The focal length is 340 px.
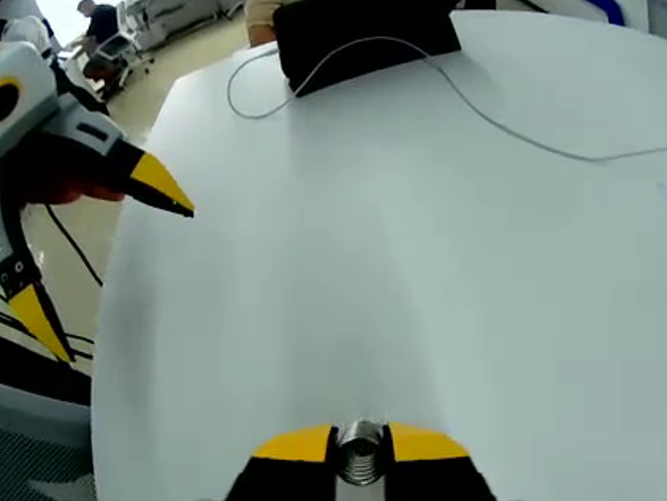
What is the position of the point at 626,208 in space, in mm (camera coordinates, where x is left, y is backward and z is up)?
(-247, -201, 41)

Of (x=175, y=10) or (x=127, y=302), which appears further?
(x=175, y=10)

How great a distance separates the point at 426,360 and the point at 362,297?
5.9cm

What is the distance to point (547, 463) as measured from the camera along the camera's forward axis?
133mm

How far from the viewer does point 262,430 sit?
181 millimetres

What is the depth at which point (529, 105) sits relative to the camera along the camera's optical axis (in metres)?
0.28

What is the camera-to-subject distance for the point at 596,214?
0.673 ft

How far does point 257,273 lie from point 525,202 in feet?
0.69

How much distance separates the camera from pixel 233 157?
32.3 centimetres

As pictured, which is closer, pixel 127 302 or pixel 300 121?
pixel 127 302

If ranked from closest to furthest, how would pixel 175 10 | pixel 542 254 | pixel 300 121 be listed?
pixel 542 254, pixel 300 121, pixel 175 10

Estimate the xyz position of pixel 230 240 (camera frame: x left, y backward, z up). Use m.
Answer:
(0.085, -0.265, 0.009)

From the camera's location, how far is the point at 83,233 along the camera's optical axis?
1.65 m

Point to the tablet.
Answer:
(371, 43)

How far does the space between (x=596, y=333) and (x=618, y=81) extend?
0.40 meters

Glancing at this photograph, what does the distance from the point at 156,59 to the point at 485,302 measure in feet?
14.06

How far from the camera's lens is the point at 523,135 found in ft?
0.86

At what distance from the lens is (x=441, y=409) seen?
167 millimetres
